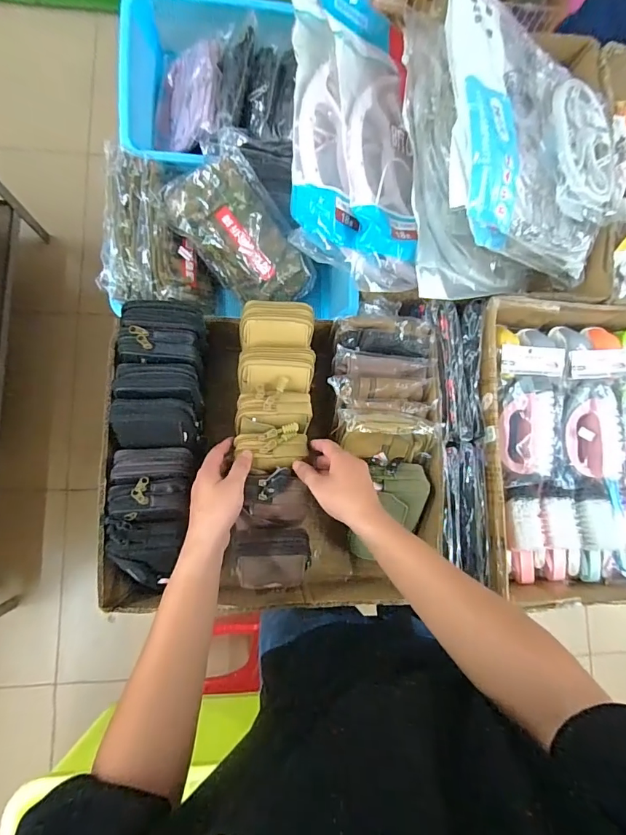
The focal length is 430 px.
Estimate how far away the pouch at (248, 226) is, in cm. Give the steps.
Opposite edges: (204, 162), (297, 300)
Real size ≈ 27.5 cm
Size in pixels = √((297 − 204)² + (300 − 162)²) = 166 px
Distance = focal length × real size / size in pixels = 430 × 27.5 / 166 = 71.2 cm
